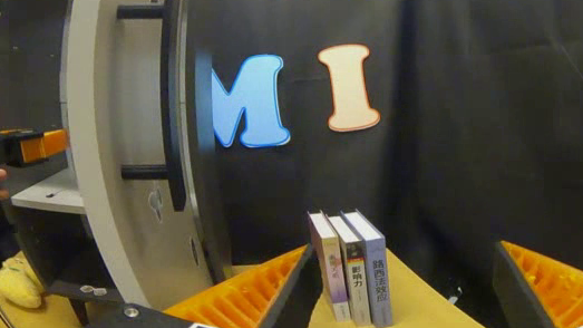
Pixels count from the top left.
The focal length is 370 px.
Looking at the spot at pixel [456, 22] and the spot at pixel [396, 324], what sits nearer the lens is the spot at pixel [396, 324].
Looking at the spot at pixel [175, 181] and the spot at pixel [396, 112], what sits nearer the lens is the spot at pixel [175, 181].
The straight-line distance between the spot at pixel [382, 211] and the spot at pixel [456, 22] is 27.2 inches.
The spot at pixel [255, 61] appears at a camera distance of 39.7 inches.
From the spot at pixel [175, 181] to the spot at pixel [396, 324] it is 24.3 inches.
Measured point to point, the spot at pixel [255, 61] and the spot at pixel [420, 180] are 25.5 inches apart.
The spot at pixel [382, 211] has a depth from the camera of 42.2 inches.
